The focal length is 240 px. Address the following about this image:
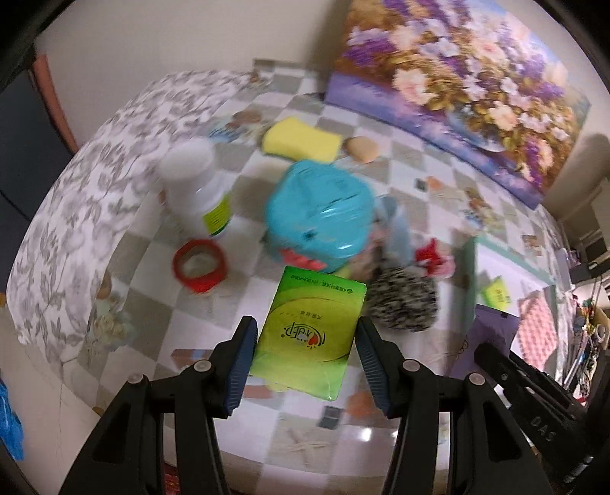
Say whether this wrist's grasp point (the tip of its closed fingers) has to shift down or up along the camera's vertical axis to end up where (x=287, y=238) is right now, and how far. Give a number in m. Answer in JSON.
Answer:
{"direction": "up", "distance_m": 0.052}

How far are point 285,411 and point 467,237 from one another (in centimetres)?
34.0

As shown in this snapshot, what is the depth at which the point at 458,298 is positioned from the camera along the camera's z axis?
255 mm

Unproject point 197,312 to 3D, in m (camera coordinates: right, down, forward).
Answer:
(-0.107, 0.051, 0.213)

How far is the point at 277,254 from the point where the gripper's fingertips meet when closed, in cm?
10.5

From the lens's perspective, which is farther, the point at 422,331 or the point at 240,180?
the point at 240,180

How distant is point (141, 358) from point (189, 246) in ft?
0.434

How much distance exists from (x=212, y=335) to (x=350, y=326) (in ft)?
0.500

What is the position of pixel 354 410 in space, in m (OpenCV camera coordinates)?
(0.050, 0.148, 0.195)

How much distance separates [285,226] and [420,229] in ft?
0.686

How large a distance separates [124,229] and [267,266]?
0.199 m

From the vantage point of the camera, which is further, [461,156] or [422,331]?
[461,156]

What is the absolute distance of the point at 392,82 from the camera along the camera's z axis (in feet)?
1.018

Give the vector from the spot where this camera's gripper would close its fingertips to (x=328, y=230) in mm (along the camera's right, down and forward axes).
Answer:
(18, -57, 38)

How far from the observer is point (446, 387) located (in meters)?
0.064

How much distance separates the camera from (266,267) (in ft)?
0.794

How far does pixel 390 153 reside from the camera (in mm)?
338

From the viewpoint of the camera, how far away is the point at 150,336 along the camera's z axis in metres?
0.196

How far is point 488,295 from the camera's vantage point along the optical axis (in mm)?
233

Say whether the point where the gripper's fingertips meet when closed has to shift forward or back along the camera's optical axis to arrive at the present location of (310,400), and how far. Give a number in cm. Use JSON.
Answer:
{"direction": "forward", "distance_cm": 6.5}

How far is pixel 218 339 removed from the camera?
0.679 ft

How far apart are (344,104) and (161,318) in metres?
0.454

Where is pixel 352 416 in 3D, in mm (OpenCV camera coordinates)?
(48, 154, 192)

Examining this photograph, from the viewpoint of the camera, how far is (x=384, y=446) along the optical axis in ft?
0.590

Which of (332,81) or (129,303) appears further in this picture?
(332,81)

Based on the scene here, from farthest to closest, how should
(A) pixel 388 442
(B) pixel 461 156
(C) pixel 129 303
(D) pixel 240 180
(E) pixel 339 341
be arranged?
(B) pixel 461 156 > (D) pixel 240 180 > (C) pixel 129 303 > (A) pixel 388 442 > (E) pixel 339 341

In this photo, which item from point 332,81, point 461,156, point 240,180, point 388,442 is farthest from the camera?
point 461,156
